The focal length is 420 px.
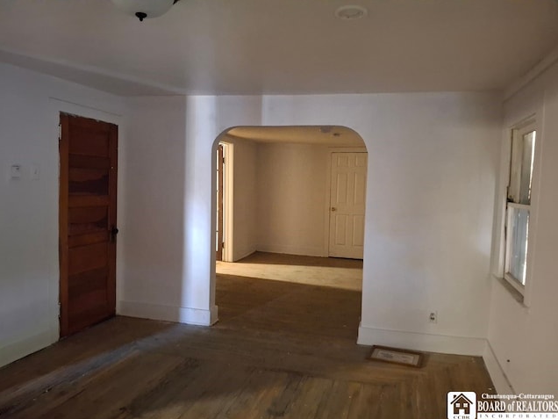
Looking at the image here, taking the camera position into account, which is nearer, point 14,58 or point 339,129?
point 14,58

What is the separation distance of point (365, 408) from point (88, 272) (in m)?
2.73

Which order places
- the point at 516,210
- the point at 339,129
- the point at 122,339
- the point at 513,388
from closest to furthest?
the point at 513,388
the point at 516,210
the point at 122,339
the point at 339,129

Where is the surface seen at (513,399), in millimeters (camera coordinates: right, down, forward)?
(1397, 1128, 2497)

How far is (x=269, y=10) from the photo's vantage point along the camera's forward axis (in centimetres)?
192

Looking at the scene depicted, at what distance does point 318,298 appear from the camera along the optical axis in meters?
5.10

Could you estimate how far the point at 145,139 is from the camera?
13.7 ft

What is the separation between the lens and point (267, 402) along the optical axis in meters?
2.71

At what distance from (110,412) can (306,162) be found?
19.5ft

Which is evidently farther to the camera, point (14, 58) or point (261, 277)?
point (261, 277)

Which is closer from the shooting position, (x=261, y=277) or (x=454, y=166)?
(x=454, y=166)

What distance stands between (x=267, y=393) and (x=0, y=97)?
9.20 feet

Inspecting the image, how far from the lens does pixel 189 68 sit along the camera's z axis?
9.72 ft

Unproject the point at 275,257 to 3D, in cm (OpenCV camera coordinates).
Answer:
(-6, 88, 766)

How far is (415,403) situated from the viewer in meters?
2.74

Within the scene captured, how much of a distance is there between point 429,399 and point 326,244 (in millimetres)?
5093

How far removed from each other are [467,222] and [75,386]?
126 inches

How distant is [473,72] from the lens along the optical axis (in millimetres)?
2847

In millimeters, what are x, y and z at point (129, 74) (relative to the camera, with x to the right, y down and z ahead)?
(-1140, -1030, 3196)

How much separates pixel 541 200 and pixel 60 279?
11.9ft

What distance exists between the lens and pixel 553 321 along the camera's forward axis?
208cm

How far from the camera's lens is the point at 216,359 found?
11.0ft

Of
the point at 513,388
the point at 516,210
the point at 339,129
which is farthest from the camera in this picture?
the point at 339,129
